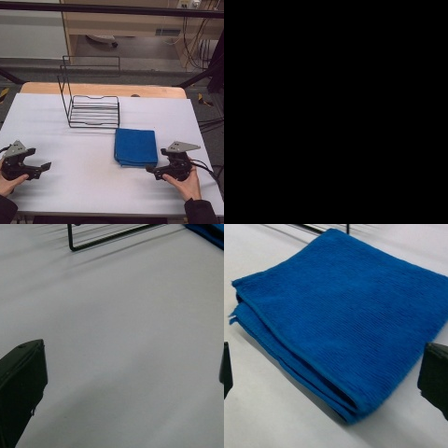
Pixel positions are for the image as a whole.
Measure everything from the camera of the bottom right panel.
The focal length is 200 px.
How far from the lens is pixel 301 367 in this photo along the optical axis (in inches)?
5.68

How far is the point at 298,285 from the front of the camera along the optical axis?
19.2 cm

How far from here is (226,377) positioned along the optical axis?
7.9cm

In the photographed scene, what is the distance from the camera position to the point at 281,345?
6.03 inches

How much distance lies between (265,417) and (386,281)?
0.155 meters

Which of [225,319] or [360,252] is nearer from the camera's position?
[225,319]

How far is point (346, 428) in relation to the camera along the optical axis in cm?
13.5

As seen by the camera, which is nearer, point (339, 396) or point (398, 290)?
point (339, 396)

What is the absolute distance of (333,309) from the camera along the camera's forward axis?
0.176m

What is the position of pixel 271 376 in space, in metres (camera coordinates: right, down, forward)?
(-0.051, 0.032, 0.155)

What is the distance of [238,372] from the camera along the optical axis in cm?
15.7

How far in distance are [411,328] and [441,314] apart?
0.029 metres

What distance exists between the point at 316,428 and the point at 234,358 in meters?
0.091

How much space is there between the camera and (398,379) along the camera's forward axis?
0.462ft

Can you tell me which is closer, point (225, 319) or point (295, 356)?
point (295, 356)

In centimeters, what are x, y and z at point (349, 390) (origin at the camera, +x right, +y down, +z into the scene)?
(0.8, 3.3, 12.6)

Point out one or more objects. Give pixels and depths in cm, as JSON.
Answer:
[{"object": "towel", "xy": [351, 312], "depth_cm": 17.5}]

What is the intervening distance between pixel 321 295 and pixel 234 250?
0.167m
